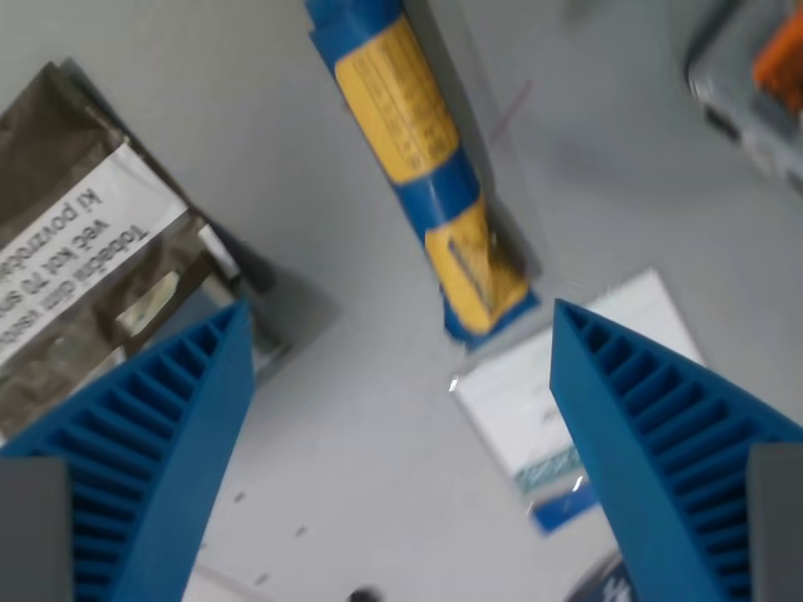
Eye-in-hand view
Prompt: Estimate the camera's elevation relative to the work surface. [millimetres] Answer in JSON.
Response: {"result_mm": 314}

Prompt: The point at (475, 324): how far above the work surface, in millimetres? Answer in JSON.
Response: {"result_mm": 28}

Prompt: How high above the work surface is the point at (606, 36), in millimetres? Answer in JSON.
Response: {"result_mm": 0}

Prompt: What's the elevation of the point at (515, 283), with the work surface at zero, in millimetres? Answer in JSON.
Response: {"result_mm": 23}

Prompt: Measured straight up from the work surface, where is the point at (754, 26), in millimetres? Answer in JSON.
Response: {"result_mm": 18}

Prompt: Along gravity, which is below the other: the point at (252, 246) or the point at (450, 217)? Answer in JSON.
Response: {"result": "point at (252, 246)"}

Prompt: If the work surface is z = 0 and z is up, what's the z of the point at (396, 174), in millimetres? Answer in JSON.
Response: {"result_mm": 28}

